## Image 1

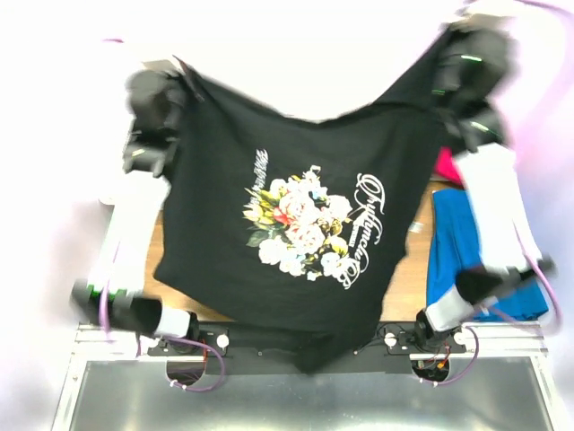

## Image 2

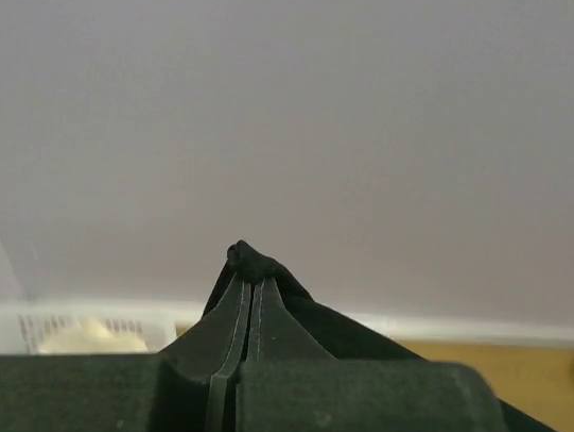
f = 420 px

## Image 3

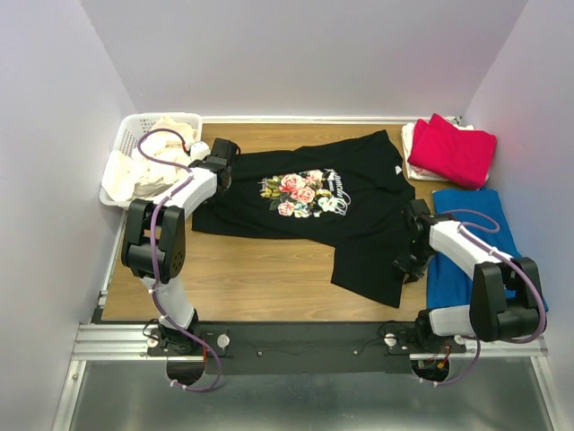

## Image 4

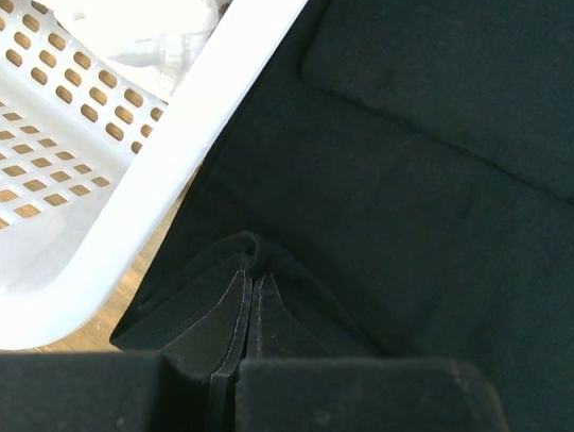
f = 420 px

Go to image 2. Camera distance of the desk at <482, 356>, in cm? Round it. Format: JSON {"result_cm": 73}
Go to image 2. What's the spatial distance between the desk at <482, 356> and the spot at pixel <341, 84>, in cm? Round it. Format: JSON {"result_cm": 55}
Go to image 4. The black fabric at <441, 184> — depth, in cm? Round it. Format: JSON {"result_cm": 19}
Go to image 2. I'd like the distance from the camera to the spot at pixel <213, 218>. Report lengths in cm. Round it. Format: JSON {"result_cm": 59}
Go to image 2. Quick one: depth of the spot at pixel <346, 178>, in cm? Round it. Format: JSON {"result_cm": 55}
